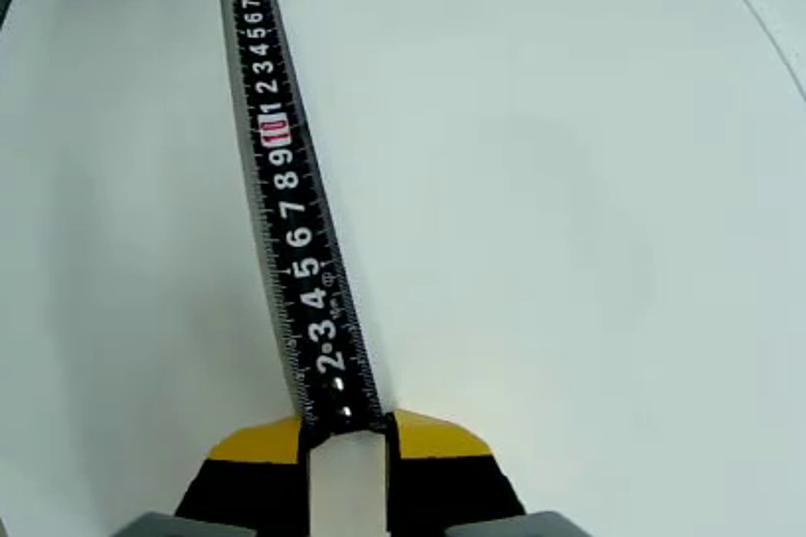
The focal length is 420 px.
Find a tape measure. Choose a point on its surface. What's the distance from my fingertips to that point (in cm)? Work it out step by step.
Where the fingertips would meet: at (364, 412), depth ~ 12.5 cm
Tape measure: at (309, 287), depth ~ 12.2 cm
Ahead = object depth - fingertip depth = 12.2 - 12.5 = -0.3 cm
Right of the fingertips ~ -1.7 cm
Down from the fingertips ~ -4.2 cm
Distance = sqrt(ahead**2 + right**2 + down**2) = sqrt((-0.3)**2 + (-1.7)**2 + (-4.2)**2) = 4.5 cm
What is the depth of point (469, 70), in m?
0.17
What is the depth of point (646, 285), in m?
0.14
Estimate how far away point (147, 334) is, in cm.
13.7
